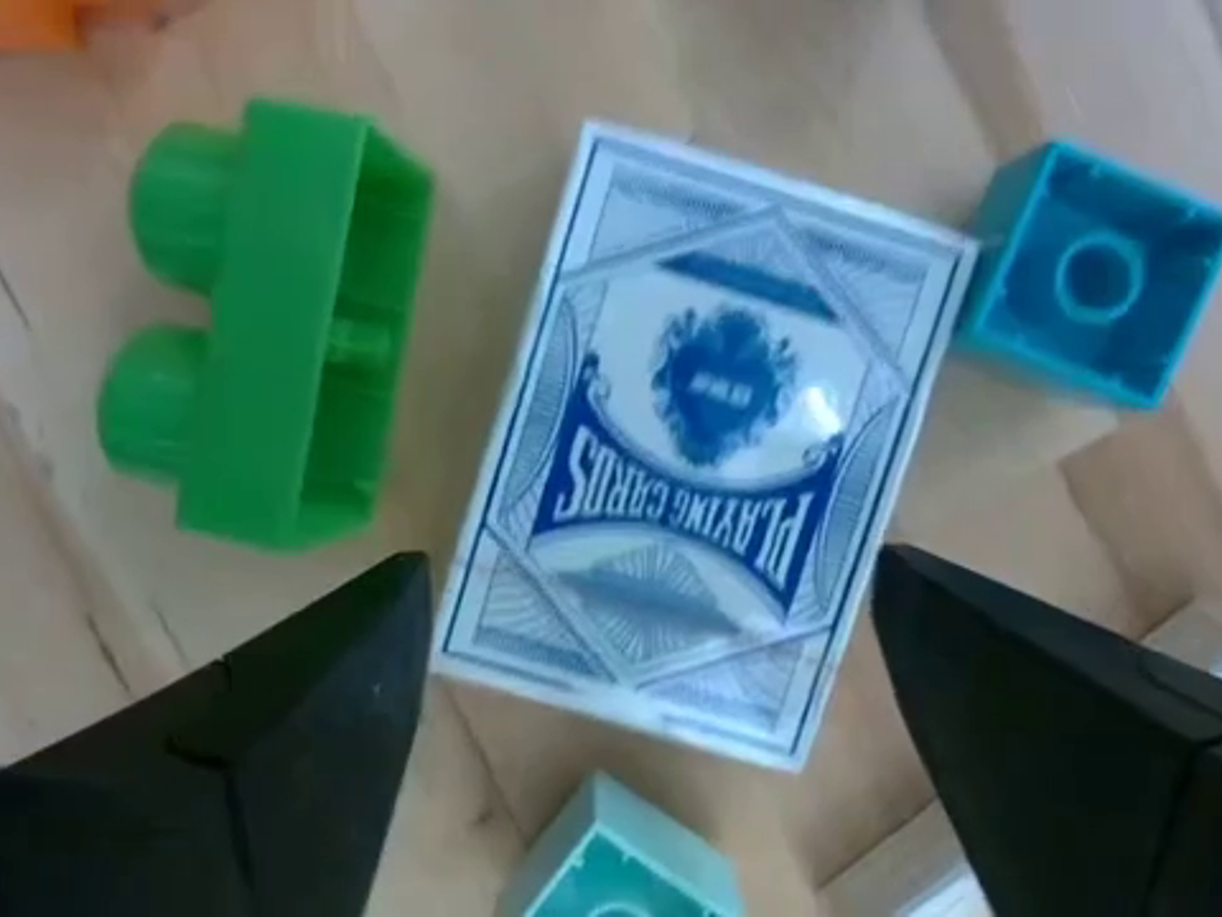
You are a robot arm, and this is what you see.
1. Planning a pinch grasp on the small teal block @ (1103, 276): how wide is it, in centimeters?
roughly 3.6 cm
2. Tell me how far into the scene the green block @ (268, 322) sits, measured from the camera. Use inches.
roughly 4.6 in
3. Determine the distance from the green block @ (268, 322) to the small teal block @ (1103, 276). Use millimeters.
roughly 125 mm
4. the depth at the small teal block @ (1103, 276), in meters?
roughly 0.126 m
